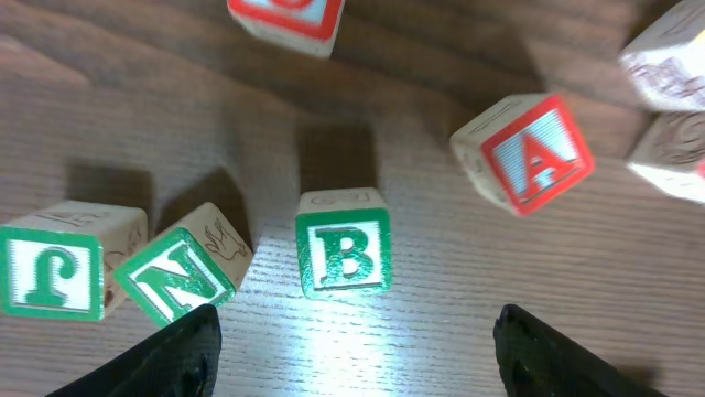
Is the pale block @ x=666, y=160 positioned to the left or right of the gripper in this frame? right
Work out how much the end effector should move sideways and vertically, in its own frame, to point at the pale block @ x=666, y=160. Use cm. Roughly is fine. 12 cm right; 3 cm up
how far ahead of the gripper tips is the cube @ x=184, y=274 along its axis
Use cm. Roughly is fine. 2 cm
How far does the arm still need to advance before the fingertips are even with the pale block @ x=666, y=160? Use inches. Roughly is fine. 2 in
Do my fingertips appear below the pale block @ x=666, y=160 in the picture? yes
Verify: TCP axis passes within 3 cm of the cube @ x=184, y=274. no
